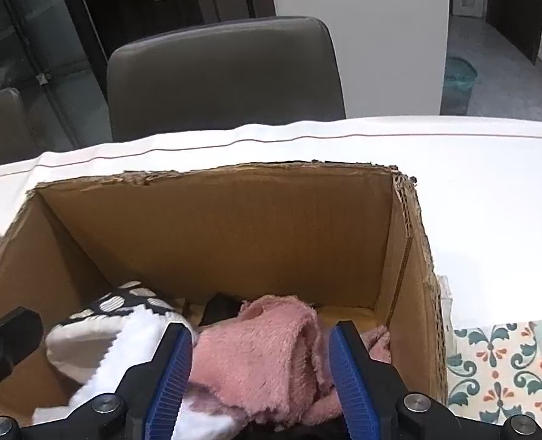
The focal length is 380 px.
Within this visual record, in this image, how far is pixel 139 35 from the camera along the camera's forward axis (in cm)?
300.5

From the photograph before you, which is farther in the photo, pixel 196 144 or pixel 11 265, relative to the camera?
pixel 196 144

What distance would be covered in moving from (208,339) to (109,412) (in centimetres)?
15.1

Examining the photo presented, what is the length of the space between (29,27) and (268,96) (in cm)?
143.1

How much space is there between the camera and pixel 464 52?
2.205 metres

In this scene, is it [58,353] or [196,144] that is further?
[196,144]

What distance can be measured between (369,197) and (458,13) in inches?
137.67

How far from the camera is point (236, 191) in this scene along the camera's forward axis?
0.202 metres

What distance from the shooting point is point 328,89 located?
51.9 centimetres

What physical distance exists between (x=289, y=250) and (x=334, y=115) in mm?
354

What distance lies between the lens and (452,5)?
8.652 ft

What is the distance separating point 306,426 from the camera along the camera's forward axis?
0.173m

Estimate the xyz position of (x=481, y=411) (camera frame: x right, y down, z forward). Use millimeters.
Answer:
(157, 140, 219)

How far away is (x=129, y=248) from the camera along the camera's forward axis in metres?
0.256

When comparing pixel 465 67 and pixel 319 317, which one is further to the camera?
pixel 465 67

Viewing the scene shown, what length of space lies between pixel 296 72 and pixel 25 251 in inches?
17.11

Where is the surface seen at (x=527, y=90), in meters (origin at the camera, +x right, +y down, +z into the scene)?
(1.571, -0.804, 1.811)

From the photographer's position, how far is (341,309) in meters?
0.282

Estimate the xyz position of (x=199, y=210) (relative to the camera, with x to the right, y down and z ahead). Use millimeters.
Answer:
(-41, -6, 217)

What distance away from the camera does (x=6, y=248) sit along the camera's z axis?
0.190 metres

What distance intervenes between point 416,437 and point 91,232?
0.801 ft

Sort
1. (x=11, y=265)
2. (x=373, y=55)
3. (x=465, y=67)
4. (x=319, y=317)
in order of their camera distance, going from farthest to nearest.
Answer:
1. (x=465, y=67)
2. (x=373, y=55)
3. (x=319, y=317)
4. (x=11, y=265)

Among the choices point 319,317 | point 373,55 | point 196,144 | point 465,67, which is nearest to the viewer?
point 319,317
